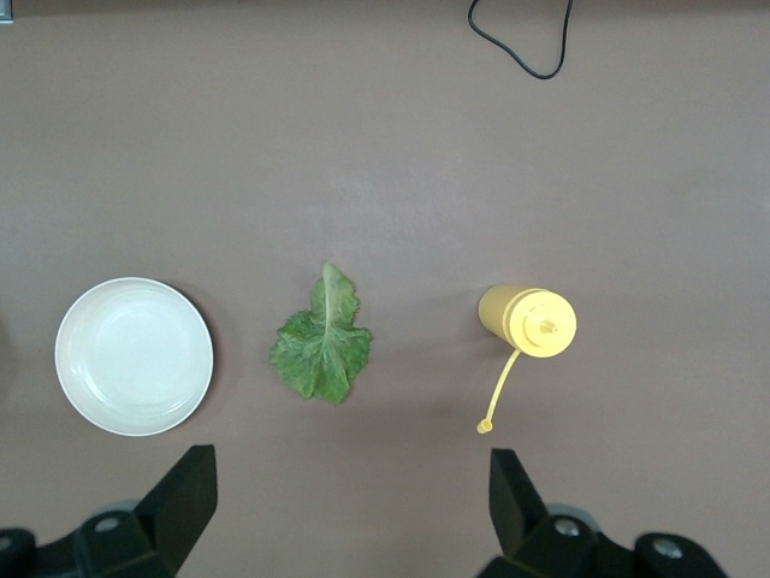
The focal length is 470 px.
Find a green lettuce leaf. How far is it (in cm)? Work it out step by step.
Location: (323, 343)
Endpoints: (294, 390), (356, 298)
Span in the image = sqrt((356 - 294)^2 + (390 - 298)^2) = 111 px
True span ≈ 14.2 cm
Distance from the camera = focal length * true span / span in the image = 470 * 14.2 / 111 = 60.1 cm
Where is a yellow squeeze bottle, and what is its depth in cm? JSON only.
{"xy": [528, 323], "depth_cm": 41.9}
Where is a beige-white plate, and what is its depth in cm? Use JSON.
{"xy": [134, 355], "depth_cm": 59.0}
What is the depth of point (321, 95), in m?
0.580
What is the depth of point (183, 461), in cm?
13.7
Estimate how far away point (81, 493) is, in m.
0.605
